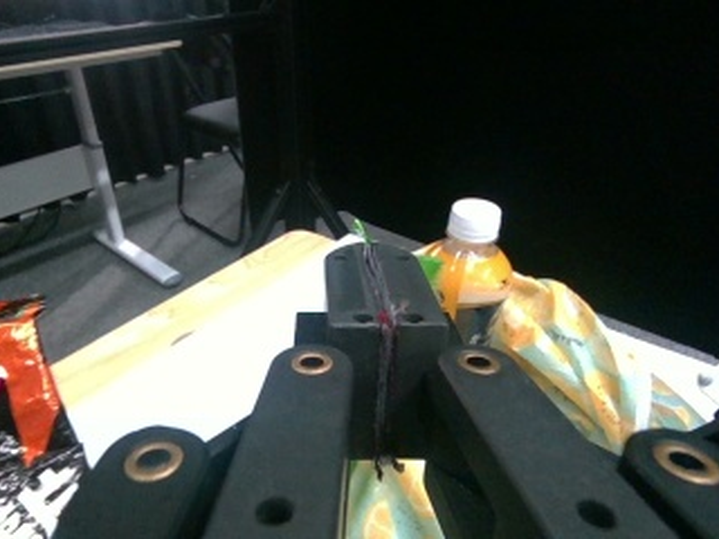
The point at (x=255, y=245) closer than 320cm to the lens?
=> yes
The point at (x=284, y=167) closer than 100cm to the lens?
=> no
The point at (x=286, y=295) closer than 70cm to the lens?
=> yes
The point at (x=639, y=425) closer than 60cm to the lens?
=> yes
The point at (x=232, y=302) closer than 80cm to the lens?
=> yes
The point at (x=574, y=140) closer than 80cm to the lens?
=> no
